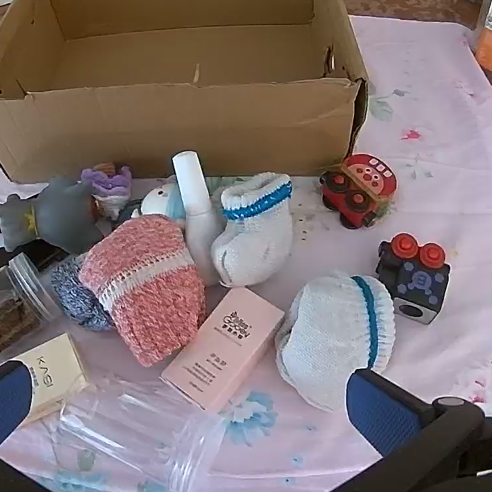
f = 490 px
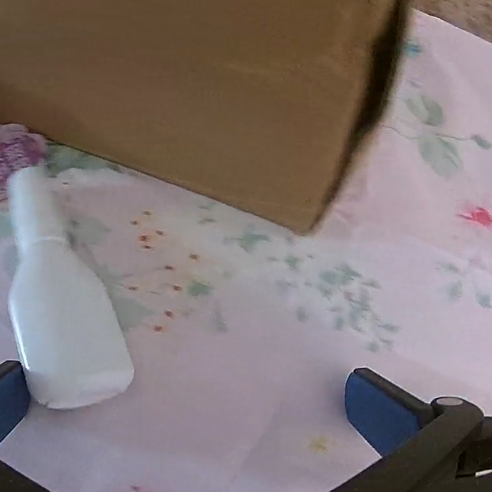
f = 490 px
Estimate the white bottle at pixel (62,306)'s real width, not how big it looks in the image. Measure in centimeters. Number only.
3.1
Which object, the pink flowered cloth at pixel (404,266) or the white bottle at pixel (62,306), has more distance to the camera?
pink flowered cloth
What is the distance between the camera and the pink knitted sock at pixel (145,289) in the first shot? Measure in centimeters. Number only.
28.9
